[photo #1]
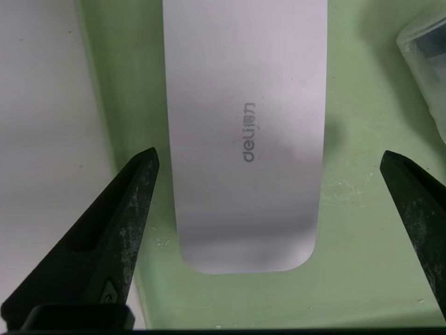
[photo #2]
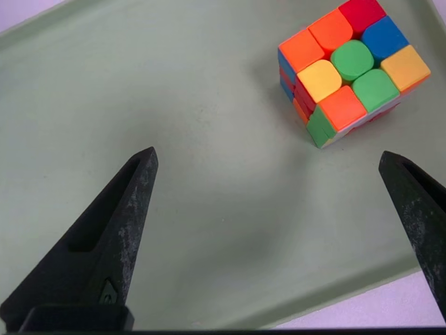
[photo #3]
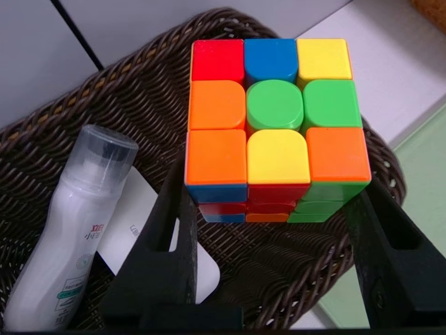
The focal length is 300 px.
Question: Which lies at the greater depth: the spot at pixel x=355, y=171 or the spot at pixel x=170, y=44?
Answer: The spot at pixel x=170, y=44

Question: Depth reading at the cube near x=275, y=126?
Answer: 97mm

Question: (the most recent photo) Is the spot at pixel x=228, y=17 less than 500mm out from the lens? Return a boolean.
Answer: True

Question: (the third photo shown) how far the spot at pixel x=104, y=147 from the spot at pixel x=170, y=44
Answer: 87mm

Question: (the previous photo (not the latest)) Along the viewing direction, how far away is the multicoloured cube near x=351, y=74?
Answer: 145mm

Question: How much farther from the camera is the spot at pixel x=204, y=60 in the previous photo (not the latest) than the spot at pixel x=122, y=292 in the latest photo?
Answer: 149mm

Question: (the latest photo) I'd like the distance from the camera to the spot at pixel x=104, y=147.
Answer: 200mm

